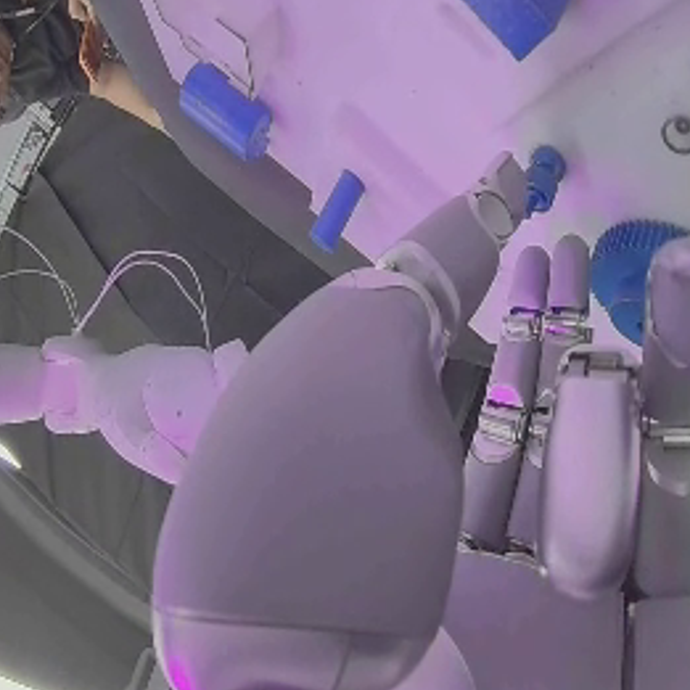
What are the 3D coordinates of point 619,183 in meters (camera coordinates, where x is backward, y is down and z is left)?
(-0.084, -0.041, -0.083)

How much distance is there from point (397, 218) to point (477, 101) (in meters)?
0.111

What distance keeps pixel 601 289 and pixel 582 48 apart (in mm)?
71

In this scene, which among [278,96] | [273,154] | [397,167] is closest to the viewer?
[397,167]

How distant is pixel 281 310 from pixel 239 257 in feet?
0.720

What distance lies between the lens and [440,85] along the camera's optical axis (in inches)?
4.28

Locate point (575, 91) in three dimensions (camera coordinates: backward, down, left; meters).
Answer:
(-0.074, -0.057, -0.060)

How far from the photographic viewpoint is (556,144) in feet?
0.303

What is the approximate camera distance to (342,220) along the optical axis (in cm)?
20.1

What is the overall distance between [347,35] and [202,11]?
7.0 cm

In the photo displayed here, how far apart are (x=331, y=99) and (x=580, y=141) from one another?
4.87 inches

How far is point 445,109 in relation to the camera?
11.7 centimetres

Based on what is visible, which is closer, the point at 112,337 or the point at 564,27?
the point at 564,27

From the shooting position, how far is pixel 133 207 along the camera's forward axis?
116.8 cm

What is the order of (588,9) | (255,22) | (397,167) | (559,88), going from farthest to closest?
(397,167) > (255,22) > (559,88) > (588,9)

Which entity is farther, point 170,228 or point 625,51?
point 170,228

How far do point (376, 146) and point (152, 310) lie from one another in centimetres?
115.4

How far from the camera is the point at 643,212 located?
0.274ft

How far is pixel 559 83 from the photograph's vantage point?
0.074m

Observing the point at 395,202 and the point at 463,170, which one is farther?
the point at 395,202

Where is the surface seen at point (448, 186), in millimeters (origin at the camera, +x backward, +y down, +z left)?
(-158, -61, -47)

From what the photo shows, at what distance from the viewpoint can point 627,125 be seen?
6.8cm

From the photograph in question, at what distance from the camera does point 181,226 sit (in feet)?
3.955
